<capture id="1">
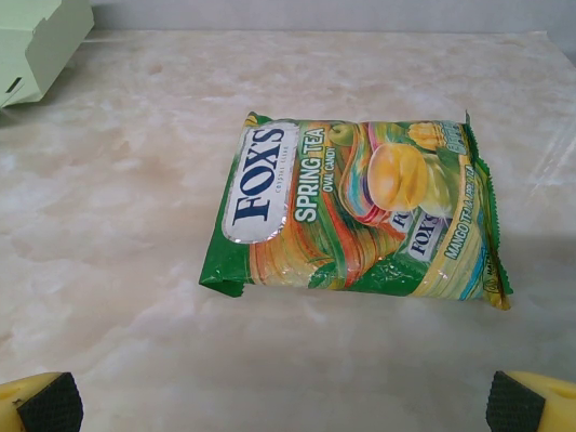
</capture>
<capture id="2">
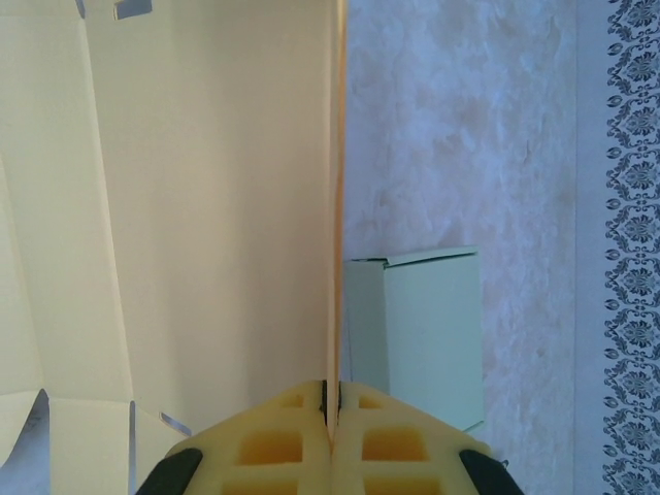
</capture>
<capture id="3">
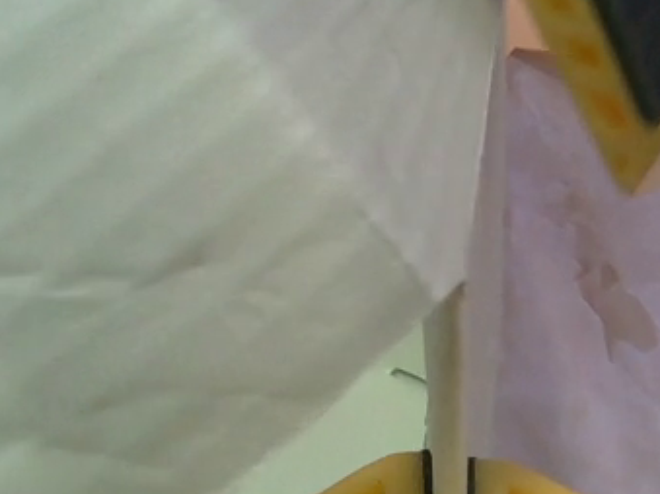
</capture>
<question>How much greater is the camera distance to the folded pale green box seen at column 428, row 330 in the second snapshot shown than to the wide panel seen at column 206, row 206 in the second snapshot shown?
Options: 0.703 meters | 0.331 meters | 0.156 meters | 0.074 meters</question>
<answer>0.156 meters</answer>
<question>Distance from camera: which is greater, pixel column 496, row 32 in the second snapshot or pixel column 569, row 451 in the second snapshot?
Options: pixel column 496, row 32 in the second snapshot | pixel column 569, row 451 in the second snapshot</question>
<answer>pixel column 569, row 451 in the second snapshot</answer>
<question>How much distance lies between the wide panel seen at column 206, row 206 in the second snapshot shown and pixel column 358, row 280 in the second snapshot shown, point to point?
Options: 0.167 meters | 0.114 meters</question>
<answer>0.167 meters</answer>
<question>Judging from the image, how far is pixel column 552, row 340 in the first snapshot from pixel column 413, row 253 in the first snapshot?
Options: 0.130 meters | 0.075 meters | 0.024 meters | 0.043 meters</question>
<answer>0.075 meters</answer>
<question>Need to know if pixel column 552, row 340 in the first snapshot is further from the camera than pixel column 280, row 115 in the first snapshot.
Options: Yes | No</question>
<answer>No</answer>
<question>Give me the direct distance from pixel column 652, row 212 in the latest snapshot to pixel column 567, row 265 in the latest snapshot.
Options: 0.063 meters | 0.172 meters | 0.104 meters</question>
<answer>0.063 meters</answer>
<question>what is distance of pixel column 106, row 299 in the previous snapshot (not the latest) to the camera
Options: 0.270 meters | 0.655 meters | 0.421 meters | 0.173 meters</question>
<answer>0.173 meters</answer>
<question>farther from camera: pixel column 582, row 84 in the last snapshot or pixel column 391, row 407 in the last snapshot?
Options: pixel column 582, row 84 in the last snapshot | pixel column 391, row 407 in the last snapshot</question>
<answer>pixel column 391, row 407 in the last snapshot</answer>
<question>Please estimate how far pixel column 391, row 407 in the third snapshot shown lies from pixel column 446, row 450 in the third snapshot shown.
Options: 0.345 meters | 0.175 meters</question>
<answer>0.175 meters</answer>
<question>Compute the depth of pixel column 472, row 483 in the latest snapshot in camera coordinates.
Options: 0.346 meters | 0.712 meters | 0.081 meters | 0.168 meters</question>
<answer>0.081 meters</answer>
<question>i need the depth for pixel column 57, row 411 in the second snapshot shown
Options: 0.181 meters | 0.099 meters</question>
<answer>0.181 meters</answer>
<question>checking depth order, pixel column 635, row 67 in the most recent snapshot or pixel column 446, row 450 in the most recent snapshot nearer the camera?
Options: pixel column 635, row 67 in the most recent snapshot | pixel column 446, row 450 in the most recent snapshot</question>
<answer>pixel column 446, row 450 in the most recent snapshot</answer>
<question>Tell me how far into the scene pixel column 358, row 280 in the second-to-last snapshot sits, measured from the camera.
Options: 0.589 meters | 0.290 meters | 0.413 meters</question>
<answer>0.290 meters</answer>
